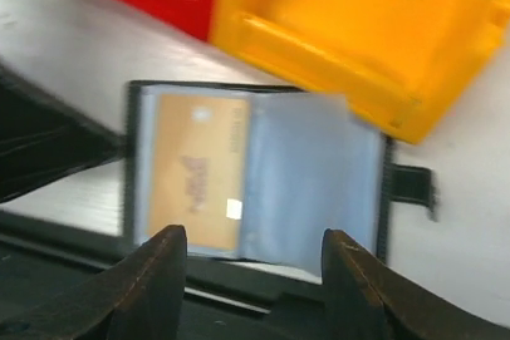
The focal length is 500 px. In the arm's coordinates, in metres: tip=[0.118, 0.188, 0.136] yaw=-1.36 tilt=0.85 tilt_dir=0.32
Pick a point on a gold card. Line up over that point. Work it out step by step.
Gold card: pixel (202, 129)
Spot straight below the gripper: (285, 201)
Offset right in the image ≈ -0.047 m
Offset up in the image ≈ 0.042 m
Image right, in the arm's axes = (cos(yaw), sin(yaw)) = (cos(-1.36), sin(-1.36)) = (0.209, -0.978)
Image up, in the arm's axes = (-sin(yaw), cos(yaw)) = (0.978, 0.209)
Move = offset right × image right + offset up × image up = -0.047 × (0.209, -0.978) + 0.042 × (0.978, 0.209) = (0.031, 0.055) m
Goal = tip + move = (0.118, 0.188) + (0.031, 0.055) = (0.149, 0.243) m
Distance to move = √(0.031² + 0.055²) = 0.063 m
Already lined up (within 0.02 m)? 0.063 ≥ 0.02, so no
